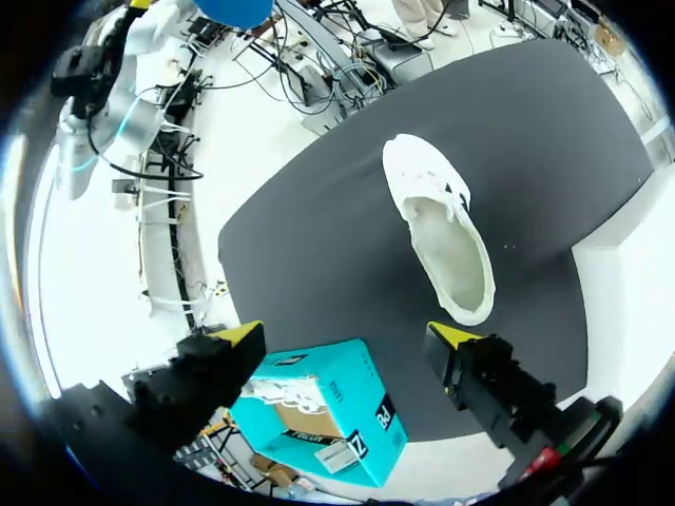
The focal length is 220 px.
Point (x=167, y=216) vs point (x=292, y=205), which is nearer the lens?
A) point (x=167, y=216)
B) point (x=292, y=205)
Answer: B)
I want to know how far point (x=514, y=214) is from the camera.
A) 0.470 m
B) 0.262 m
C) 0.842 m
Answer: B)
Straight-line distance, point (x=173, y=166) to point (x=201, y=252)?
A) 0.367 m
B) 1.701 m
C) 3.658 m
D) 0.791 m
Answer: B)
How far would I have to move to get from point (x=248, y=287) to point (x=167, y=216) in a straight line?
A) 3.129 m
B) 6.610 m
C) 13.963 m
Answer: A)
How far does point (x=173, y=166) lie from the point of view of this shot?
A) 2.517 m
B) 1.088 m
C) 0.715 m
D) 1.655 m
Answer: A)
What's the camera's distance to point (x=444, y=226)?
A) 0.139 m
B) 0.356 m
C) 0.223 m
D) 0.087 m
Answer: C)
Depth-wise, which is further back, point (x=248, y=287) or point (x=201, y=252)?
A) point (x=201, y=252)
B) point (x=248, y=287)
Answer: A)
